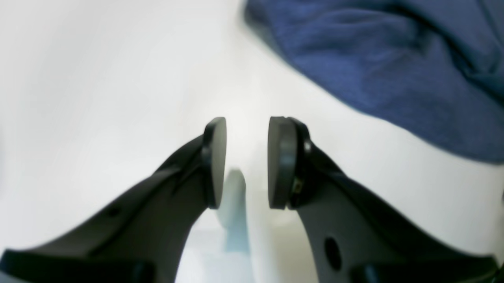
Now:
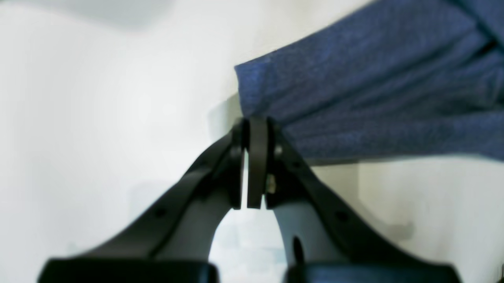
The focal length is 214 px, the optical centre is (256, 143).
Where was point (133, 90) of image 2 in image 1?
out of view
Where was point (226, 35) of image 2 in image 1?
[85, 193]
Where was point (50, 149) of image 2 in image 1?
out of view
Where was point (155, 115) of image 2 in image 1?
out of view
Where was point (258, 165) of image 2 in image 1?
moved
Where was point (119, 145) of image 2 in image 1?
out of view
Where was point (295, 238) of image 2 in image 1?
on the gripper
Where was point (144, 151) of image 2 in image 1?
out of view
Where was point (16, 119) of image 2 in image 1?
out of view
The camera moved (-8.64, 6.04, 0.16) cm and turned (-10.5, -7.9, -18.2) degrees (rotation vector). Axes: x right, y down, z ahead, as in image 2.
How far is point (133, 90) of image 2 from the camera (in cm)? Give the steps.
In image 1: out of view, so can't triangulate
Estimated depth ≈ 18.0 cm
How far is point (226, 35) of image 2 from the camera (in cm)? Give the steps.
In image 1: (85, 193)
Lens distortion: small
Without the rotation = (85, 193) rotated by (10.5, 7.9, 18.2) degrees = (129, 105)
Shift in x = 129 - 226 = -97 px
Pixels from centre = 129 - 256 = -127 px
Depth = (focal length · move right - pixels from centre · move ahead) / shift = (214 · (-8.64) - (-127) · 0.16) / (-97) = (-1848.96 - (-20.32)) / (-97) = -1828.64 / (-97) = 18.9 cm
